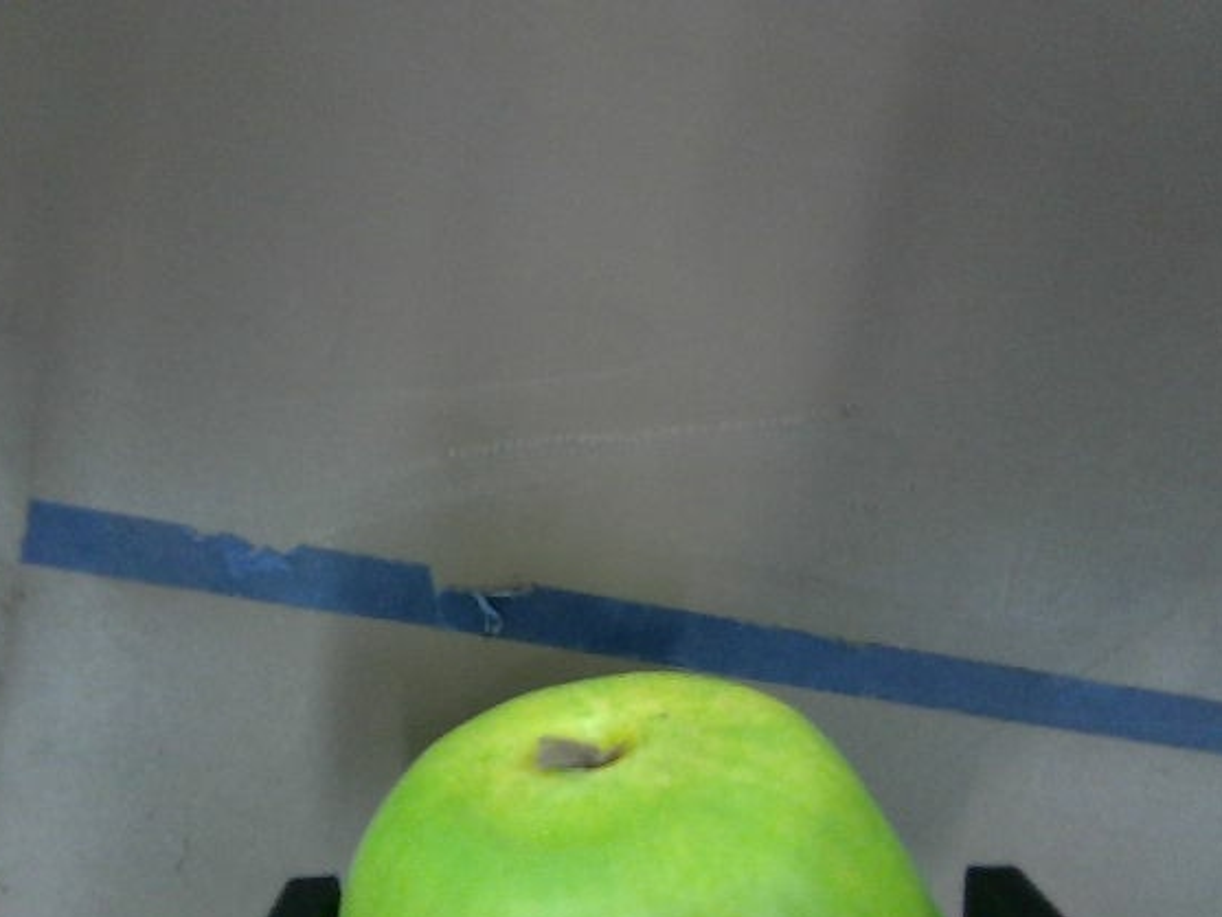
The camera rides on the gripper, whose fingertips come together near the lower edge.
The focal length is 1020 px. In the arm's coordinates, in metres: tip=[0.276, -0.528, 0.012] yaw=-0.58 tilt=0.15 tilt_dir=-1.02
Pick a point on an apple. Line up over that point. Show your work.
Apple: at (632, 861)
Going straight down, the gripper lands at: (626, 845)
Error right in the picture ≈ -0.008 m
Error up in the picture ≈ 0.026 m
Picture right, in the arm's axes = (cos(yaw), sin(yaw)) = (cos(-0.58), sin(-0.58)) = (0.836, -0.548)
Picture up, in the arm's axes = (-sin(yaw), cos(yaw)) = (0.548, 0.836)
Move = error right * picture right + error up * picture up = -0.008 * (0.836, -0.548) + 0.026 * (0.548, 0.836) = (0.008, 0.026) m
Target = tip + move = (0.276, -0.528) + (0.008, 0.026) = (0.284, -0.502) m
Distance to move = sqrt(0.008^2 + 0.026^2) = 0.027 m
Lined up already (within 0.02 m)? 0.027 >= 0.02, so no
